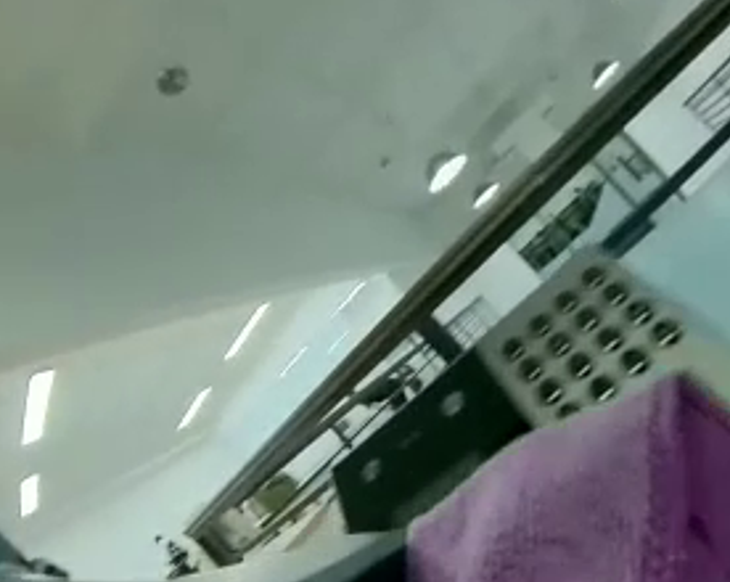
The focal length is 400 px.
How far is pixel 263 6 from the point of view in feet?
8.36

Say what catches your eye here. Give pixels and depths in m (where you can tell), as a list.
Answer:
- cloth (625, 538)
- keypad (585, 339): 0.113 m

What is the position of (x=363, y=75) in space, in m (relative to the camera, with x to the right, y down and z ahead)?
(-0.047, -2.046, 3.613)

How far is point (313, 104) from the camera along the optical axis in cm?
353.7

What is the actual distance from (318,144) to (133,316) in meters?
2.52

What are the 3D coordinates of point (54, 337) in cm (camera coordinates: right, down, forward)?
(-158.7, 19.9, 179.8)

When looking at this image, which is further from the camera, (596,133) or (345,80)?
(345,80)

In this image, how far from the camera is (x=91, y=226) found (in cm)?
230.3

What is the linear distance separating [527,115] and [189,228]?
512.1cm

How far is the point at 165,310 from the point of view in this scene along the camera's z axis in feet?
8.05

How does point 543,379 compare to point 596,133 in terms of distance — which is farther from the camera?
point 596,133

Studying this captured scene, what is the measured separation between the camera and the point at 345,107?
12.469 ft

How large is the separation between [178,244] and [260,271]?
0.74 meters

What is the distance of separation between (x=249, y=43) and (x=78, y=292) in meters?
2.05

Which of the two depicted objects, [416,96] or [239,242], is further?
[416,96]

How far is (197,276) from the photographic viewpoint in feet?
9.13

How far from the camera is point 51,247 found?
6.672 ft

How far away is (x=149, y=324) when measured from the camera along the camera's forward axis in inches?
95.02
